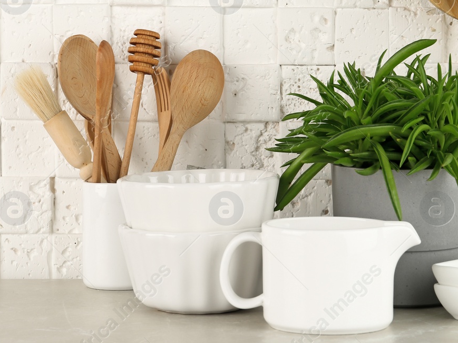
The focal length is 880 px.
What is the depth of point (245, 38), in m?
0.892
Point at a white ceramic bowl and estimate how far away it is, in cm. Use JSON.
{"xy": [199, 200], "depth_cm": 71.7}
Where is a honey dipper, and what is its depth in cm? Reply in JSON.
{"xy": [139, 67], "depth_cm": 85.0}
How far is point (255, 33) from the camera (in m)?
0.892
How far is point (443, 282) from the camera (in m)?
0.720
